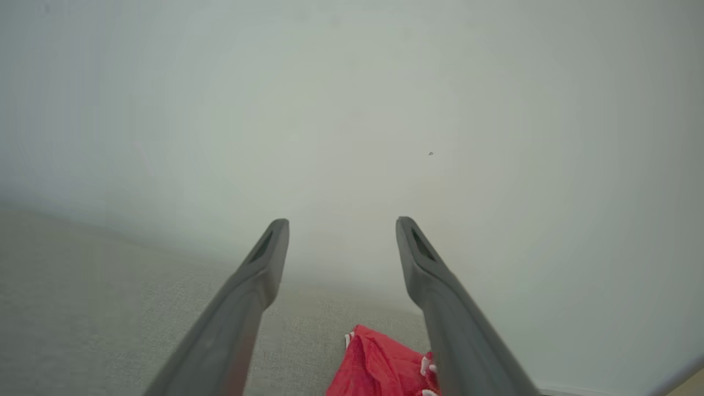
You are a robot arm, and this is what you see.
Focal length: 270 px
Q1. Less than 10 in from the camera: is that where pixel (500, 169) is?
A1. No.

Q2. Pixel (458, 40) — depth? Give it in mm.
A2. ~357 mm.

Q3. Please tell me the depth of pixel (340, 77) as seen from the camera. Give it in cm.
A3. ~37.6 cm.

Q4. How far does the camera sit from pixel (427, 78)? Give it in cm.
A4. ~37.6 cm.

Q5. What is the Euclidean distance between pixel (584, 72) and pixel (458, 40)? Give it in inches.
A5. ~7.5 in.

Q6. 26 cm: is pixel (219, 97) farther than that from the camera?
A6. Yes.

